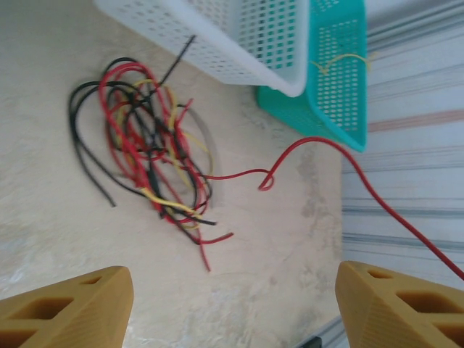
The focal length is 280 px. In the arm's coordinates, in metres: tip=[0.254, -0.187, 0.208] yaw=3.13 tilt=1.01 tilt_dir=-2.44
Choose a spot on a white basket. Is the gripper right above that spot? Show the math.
White basket: pixel (250, 41)
Spot straight below the gripper: (39, 235)
Offset right in the picture ≈ 0.230 m
Offset up in the picture ≈ 0.261 m
Picture right, in the arm's axes = (cos(yaw), sin(yaw)) = (cos(3.13), sin(3.13)) = (-1.000, 0.012)
Picture up, in the arm's axes = (-sin(yaw), cos(yaw)) = (-0.012, -1.000)
Move = offset right · picture right + offset up · picture up = 0.230 · (-1.000, 0.012) + 0.261 · (-0.012, -1.000) = (-0.233, -0.258) m
New position = tip + move = (0.254, -0.187) + (-0.233, -0.258) = (0.021, -0.445) m
Distance to move = √((-0.233)² + (-0.258)²) = 0.348 m
Lined up (within 0.02 m)? 0.348 ≥ 0.02, so no
